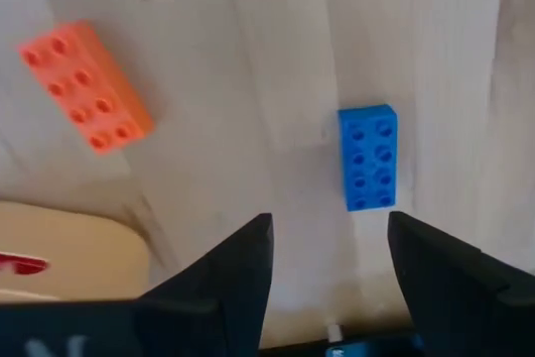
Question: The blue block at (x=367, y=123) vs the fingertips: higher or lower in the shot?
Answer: The blue block at (x=367, y=123) is higher in the shot.

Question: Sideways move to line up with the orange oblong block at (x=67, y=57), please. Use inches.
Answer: Measured sideways from the fingers, the position of the orange oblong block at (x=67, y=57) is 4.9 in to the left.

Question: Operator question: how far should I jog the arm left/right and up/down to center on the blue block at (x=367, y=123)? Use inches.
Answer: Pointing the fingers straight at the blue block at (x=367, y=123) calls for a shift of 1.1 in to the right and 0.7 in up.

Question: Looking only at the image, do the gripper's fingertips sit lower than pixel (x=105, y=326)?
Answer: No.

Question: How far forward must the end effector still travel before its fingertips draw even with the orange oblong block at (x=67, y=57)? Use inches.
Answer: In the pointing direction, the distance still to close between the jaws and the orange oblong block at (x=67, y=57) is 2.8 in.

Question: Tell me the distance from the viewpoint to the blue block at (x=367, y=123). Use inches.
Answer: The estimated depth of the blue block at (x=367, y=123) from the camera is 7.4 in.

